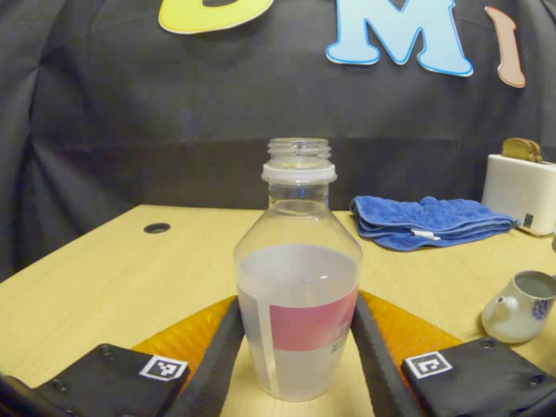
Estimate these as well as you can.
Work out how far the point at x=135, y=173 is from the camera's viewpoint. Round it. Approximately 61 centimetres
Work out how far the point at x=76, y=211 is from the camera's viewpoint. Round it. Approximately 62 centimetres
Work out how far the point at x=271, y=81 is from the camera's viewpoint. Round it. Approximately 51 centimetres
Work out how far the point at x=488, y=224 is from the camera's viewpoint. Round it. Approximately 41 centimetres
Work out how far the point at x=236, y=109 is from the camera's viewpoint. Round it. Approximately 53 centimetres
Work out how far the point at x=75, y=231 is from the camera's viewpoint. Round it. Approximately 63 centimetres
